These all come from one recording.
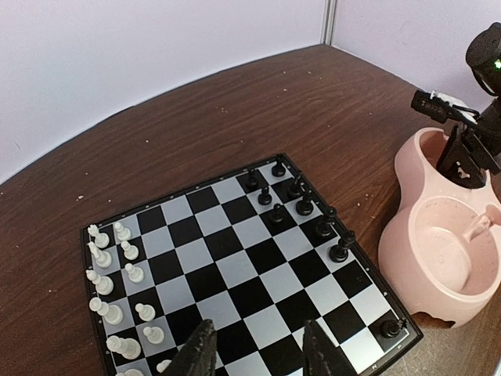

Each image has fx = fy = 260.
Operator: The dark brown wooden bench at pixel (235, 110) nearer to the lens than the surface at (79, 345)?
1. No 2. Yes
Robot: 1.
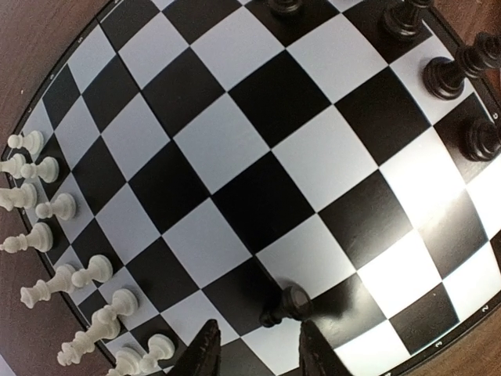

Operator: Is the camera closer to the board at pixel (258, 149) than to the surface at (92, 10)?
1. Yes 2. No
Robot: 1.
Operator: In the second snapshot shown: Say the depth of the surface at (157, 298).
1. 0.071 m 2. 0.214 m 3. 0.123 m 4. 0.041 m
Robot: 3.
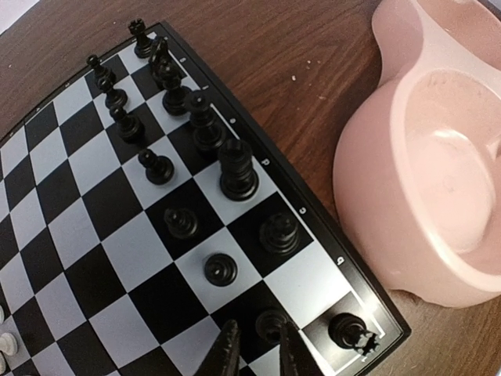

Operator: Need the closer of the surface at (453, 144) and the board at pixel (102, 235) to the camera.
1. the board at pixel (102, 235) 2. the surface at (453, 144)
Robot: 1.
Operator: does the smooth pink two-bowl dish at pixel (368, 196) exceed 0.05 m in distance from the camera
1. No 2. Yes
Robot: 2.
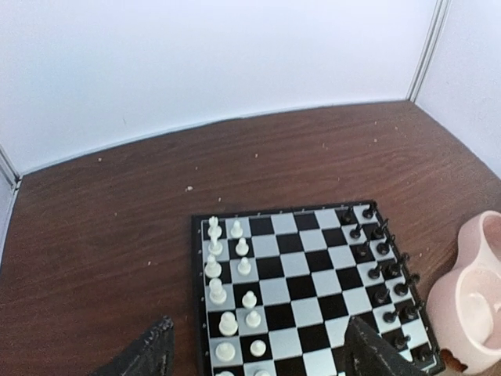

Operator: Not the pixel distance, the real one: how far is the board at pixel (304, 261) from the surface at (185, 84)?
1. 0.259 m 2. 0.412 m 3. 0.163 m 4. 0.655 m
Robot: 2.
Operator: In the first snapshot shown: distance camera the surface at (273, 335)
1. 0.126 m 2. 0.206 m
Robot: 2.
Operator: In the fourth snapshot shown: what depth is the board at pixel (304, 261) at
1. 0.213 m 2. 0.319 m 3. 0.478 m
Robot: 2.
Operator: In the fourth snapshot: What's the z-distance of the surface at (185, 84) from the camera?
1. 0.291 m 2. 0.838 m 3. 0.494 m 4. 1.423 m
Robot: 3.
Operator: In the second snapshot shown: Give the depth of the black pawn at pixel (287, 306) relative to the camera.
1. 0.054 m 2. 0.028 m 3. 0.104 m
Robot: 3.
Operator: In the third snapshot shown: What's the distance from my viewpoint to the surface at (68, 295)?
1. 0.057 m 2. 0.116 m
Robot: 2.
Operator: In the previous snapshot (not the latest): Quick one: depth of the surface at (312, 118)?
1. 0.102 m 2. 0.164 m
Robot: 2.
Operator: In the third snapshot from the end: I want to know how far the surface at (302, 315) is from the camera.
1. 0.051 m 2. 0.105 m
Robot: 2.
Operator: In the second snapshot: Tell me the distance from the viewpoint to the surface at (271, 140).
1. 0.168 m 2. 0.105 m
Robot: 2.
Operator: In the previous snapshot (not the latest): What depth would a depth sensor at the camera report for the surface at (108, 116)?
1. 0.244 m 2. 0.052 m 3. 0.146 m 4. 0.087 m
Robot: 3.
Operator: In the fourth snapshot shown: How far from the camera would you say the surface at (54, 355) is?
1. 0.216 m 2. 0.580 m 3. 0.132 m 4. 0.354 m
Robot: 1.
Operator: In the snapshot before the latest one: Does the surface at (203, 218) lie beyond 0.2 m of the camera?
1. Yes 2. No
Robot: 2.
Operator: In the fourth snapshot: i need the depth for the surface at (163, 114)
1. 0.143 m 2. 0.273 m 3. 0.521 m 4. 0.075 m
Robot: 3.
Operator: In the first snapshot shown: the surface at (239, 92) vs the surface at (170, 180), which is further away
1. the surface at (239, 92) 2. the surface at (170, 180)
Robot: 1.
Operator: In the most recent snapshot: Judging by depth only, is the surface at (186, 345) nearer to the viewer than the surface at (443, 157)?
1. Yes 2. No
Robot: 1.
